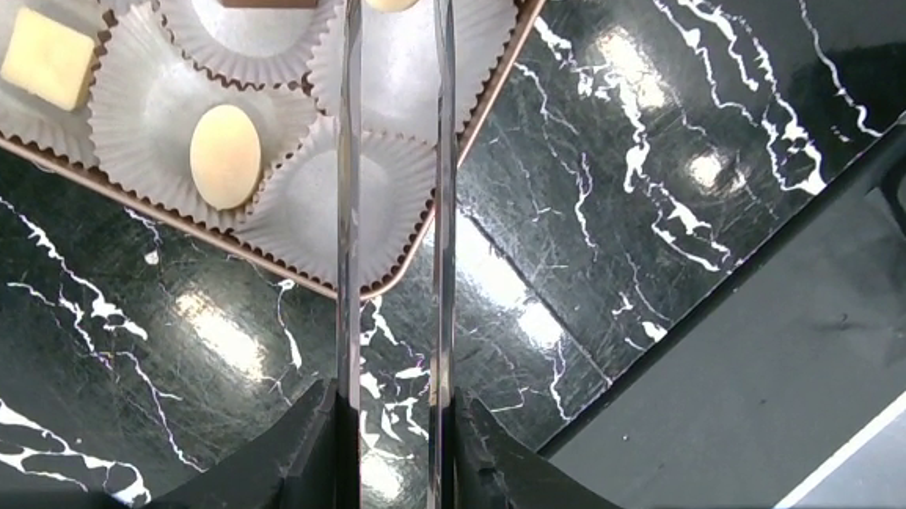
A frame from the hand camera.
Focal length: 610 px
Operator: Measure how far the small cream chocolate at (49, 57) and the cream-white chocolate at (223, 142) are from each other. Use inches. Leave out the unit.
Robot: 2.6
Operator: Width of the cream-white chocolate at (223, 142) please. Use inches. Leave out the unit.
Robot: 1.1
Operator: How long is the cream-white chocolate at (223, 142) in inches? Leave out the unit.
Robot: 1.5
